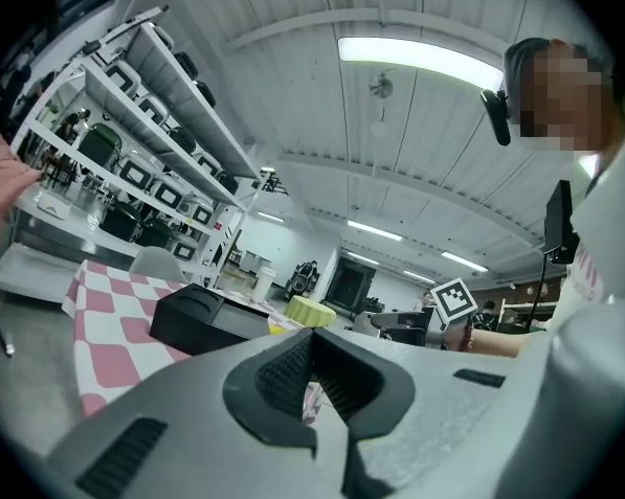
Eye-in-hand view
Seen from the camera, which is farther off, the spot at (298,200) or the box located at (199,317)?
the spot at (298,200)
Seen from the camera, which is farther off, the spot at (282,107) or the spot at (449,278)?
the spot at (449,278)
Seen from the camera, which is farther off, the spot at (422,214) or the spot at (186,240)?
the spot at (422,214)
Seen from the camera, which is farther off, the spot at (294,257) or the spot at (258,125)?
the spot at (294,257)
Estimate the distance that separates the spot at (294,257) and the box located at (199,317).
Roughly 5.05 metres in a straight line.
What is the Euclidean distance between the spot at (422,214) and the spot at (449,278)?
roughly 3.57 metres
